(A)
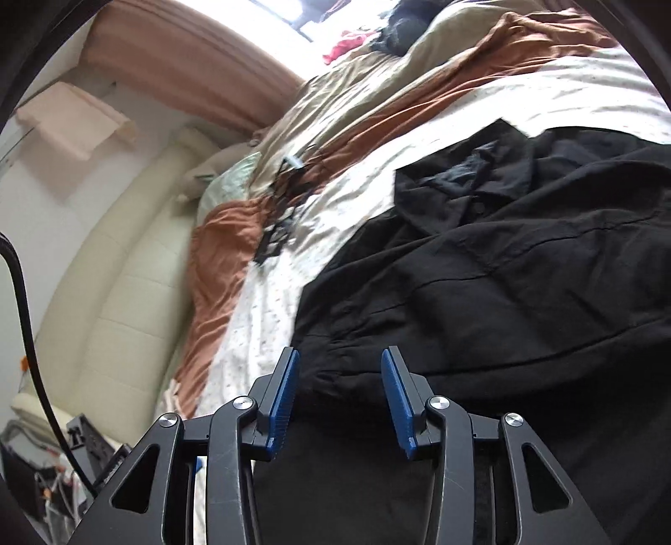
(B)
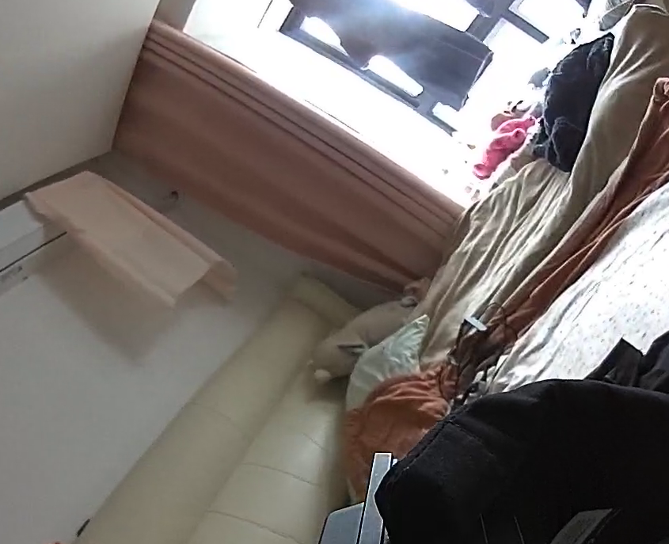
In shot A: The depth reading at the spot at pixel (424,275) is 0.202 m.
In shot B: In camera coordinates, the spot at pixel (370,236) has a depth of 2.054 m.
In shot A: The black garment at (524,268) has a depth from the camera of 0.139 m.
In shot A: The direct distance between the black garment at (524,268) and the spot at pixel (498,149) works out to 0.168 m.
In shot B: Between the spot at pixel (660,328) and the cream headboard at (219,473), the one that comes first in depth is the spot at pixel (660,328).
